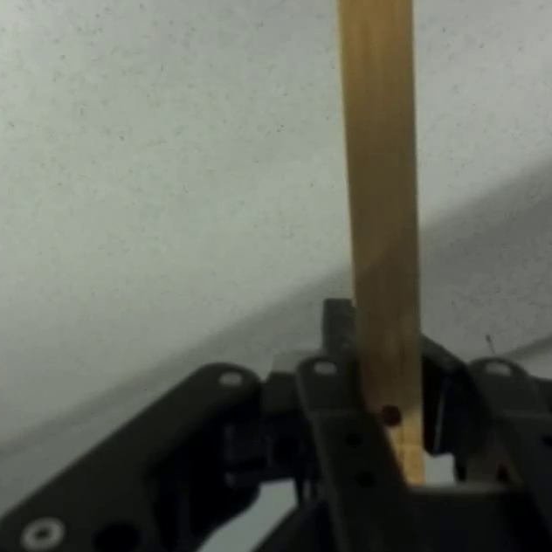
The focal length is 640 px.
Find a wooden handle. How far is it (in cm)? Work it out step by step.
Pixel: (391, 289)
Edges: (350, 214), (416, 211)
Apparent size = sqrt((416 - 350)^2 + (214 - 211)^2) = 66 px
Real size: about 1.2 cm
Depth = focal length * real size / apparent size = 640 * 1.2 / 66 = 11.6 cm
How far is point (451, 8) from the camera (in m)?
0.328
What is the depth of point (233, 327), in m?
0.594
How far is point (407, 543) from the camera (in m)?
0.075
